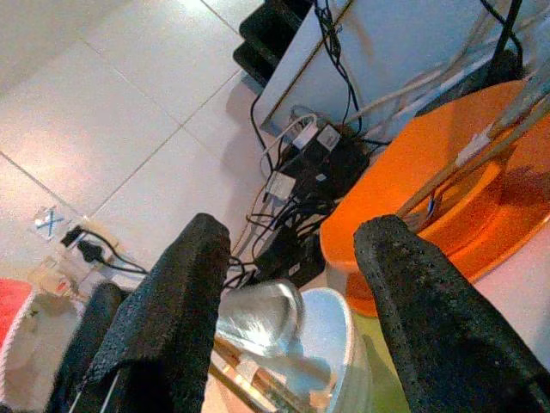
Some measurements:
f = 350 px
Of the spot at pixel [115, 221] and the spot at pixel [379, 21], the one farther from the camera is the spot at pixel [115, 221].
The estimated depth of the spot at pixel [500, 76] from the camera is 36.1 cm.
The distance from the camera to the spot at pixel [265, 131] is 83.4 cm.
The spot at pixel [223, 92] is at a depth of 82.3 cm.
